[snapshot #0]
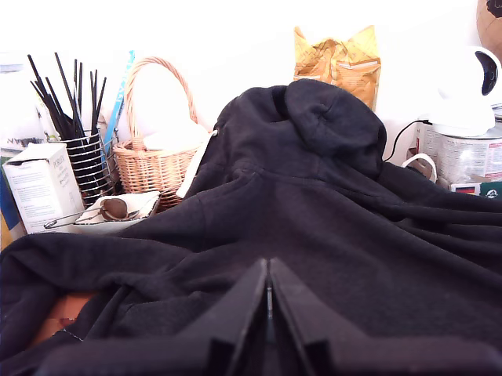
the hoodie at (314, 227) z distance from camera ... 483mm
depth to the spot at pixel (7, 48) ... 677mm
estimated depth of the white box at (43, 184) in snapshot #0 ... 492mm
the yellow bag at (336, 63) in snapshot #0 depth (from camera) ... 624mm
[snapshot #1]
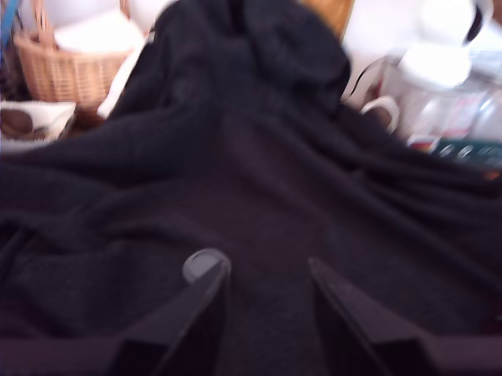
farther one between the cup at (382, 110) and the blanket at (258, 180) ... the cup
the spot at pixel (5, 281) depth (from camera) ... 278mm
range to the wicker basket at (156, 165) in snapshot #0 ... 578mm
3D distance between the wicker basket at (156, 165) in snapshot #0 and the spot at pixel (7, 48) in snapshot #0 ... 399mm
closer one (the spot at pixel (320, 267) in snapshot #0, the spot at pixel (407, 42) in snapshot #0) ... the spot at pixel (320, 267) in snapshot #0
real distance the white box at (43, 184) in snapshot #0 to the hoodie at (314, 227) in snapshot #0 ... 376mm
